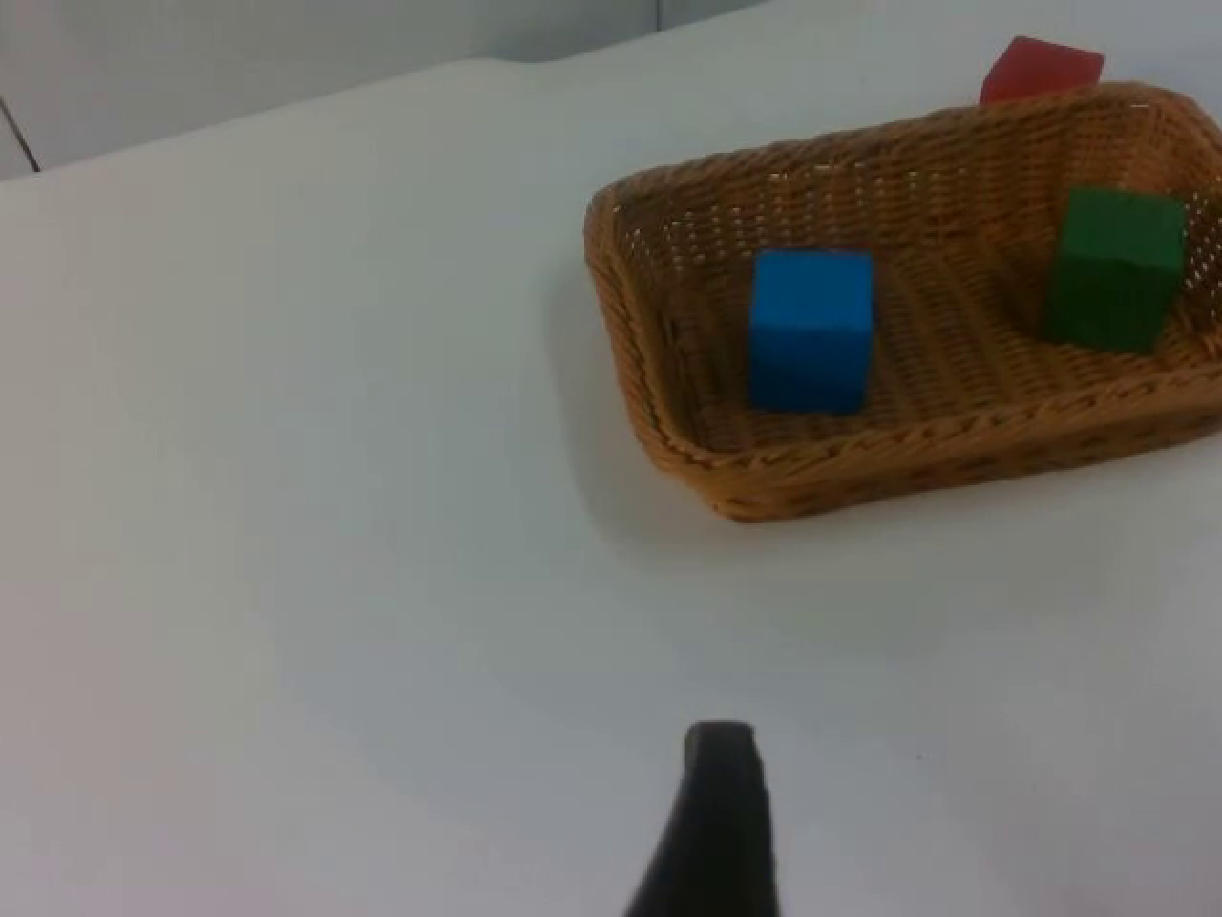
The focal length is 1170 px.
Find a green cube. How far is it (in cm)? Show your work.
Location: (1117, 272)
Edge pixels: (1103, 350), (1130, 194)
Span in pixels = √((1130 - 1103)² + (350 - 194)²) = 158 px
Actual span ≈ 6.8 cm
Distance = focal length · actual span / span in pixels = 1170 · 6.8 / 158 = 50.4 cm
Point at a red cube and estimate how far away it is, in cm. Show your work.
Location: (1033, 67)
Edge pixels: (989, 73), (1098, 53)
Span in pixels = √((1098 - 989)² + (73 - 53)²) = 111 px
Actual span ≈ 5.8 cm
Distance = focal length · actual span / span in pixels = 1170 · 5.8 / 111 = 61.1 cm
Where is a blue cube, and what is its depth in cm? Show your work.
Location: (812, 306)
Edge pixels: (808, 410), (813, 252)
Span in pixels = √((813 - 808)² + (410 - 252)²) = 158 px
Actual span ≈ 6.8 cm
Distance = focal length · actual span / span in pixels = 1170 · 6.8 / 158 = 50.4 cm
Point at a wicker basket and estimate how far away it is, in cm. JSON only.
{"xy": [951, 195], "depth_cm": 57.3}
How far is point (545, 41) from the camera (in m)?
0.758
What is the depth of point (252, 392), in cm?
56.5
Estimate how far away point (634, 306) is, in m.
0.492
